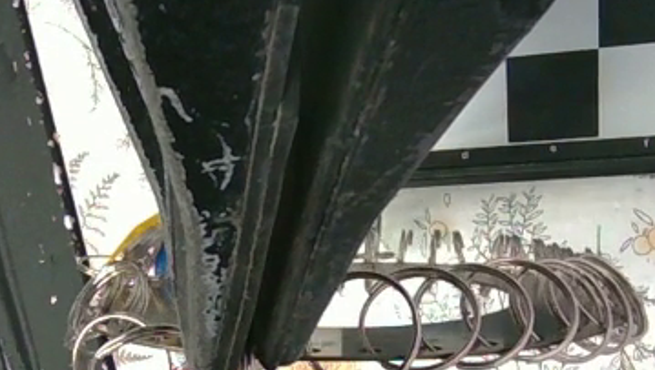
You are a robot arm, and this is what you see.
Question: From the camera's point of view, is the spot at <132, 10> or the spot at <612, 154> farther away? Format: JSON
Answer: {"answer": "spot at <612, 154>"}

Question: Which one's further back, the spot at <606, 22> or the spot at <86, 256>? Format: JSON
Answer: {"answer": "spot at <86, 256>"}

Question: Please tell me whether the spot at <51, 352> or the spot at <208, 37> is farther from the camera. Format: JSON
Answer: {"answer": "spot at <51, 352>"}

